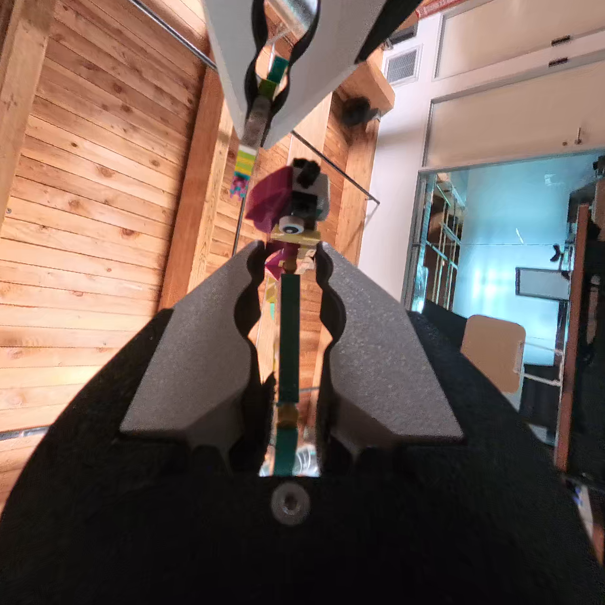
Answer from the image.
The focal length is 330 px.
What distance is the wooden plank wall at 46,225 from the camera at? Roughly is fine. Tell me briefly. It's 6 feet away.
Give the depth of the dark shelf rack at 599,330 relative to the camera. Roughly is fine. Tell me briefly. 5 feet from the camera.
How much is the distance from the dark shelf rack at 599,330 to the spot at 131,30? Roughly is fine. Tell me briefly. The distance is about 11 feet.
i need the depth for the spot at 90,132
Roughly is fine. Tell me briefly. Somewhere near 7 feet.
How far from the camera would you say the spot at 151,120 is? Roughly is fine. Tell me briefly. 8 feet, roughly.
